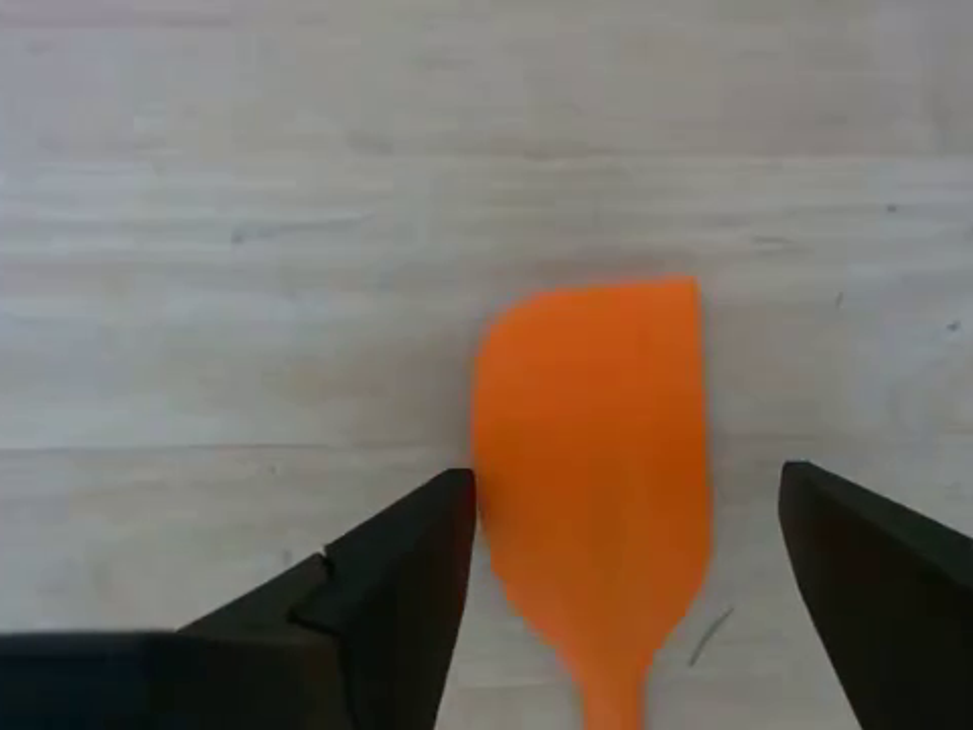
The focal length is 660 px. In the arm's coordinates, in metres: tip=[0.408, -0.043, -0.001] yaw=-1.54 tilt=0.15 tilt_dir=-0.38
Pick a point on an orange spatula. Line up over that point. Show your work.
Orange spatula: at (588, 376)
Going straight down, the gripper lands at: (621, 485)
Gap right in the image ≈ -0.005 m
Gap up in the image ≈ 0.019 m
Image right, in the arm's axes = (cos(yaw), sin(yaw)) = (cos(-1.54), sin(-1.54)) = (0.031, -1.000)
Image up, in the arm's axes = (-sin(yaw), cos(yaw)) = (1.000, 0.031)
Move = gap right * image right + gap up * image up = -0.005 * (0.031, -1.000) + 0.019 * (1.000, 0.031) = (0.019, 0.006) m
Goal = tip + move = (0.408, -0.043) + (0.019, 0.006) = (0.427, -0.037) m
Distance to move = sqrt(0.019^2 + 0.006^2) = 0.01992 m
Lined up already (within 0.02 m)? 0.01992 < 0.02, so yes
